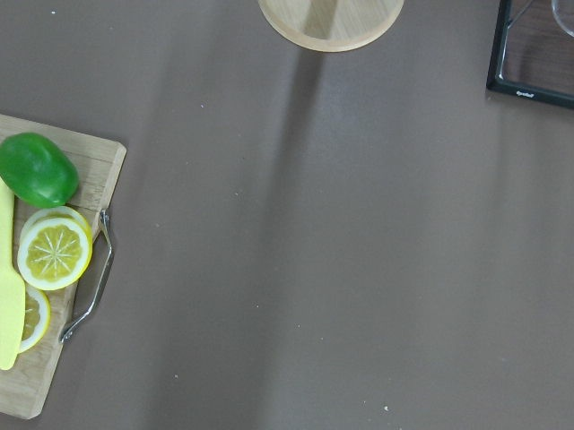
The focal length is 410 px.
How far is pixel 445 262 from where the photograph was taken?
1.212 ft

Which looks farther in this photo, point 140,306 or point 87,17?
point 87,17

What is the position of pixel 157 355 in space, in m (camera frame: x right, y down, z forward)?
(-0.111, 0.120, 0.352)

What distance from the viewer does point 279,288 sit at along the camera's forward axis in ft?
1.19

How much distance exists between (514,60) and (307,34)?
20.0 cm

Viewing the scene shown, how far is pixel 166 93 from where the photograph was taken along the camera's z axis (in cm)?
39.7

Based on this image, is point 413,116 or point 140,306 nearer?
point 140,306

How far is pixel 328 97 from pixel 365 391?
26.8 centimetres

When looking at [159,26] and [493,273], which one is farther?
[159,26]

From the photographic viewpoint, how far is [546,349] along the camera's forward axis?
357mm

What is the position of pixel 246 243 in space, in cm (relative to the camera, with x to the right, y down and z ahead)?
(-3.8, 2.6, 37.1)

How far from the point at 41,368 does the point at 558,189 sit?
47.7 centimetres

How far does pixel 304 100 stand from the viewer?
39.7cm

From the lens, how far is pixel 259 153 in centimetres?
38.7

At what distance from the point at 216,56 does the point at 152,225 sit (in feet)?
0.57

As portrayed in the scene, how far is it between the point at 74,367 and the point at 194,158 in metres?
0.21

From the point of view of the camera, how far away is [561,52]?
39.9cm

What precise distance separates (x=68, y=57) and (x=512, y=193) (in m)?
0.44

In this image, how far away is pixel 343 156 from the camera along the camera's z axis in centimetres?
38.7

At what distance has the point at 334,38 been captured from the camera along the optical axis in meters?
0.40

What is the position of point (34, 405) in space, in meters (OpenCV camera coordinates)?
(-0.204, 0.155, 0.332)
